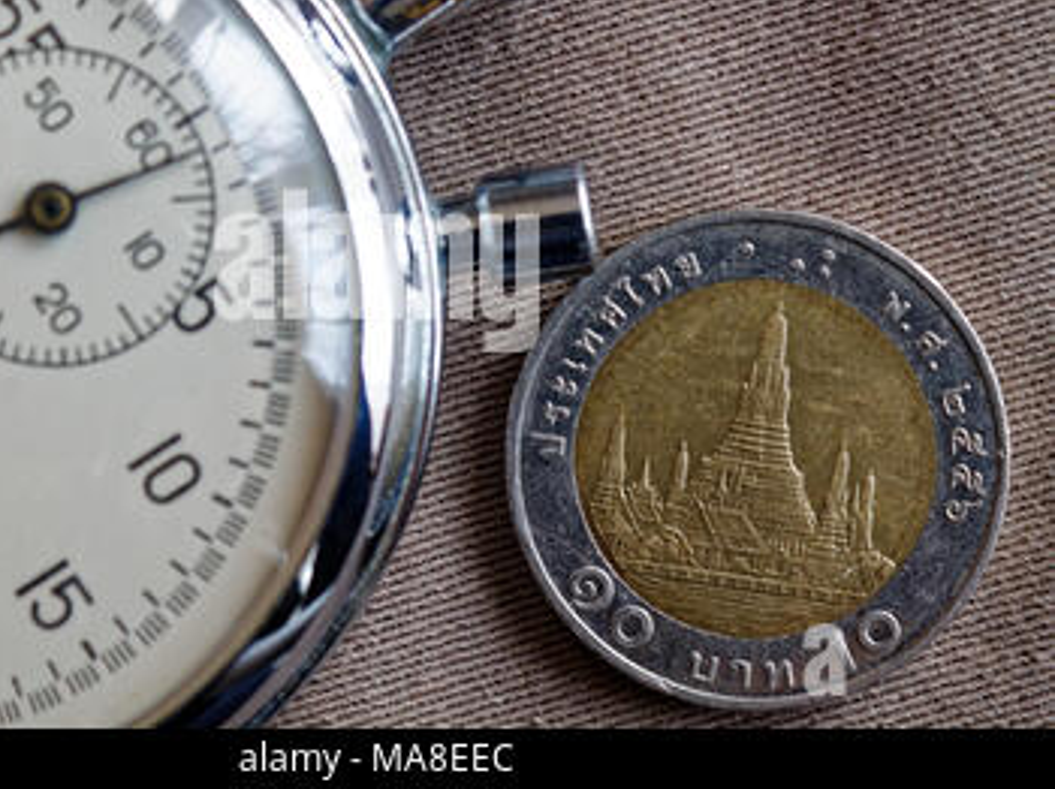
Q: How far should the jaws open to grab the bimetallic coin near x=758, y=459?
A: About 0.027 meters
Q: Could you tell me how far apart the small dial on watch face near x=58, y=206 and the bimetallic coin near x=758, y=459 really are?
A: About 0.041 meters
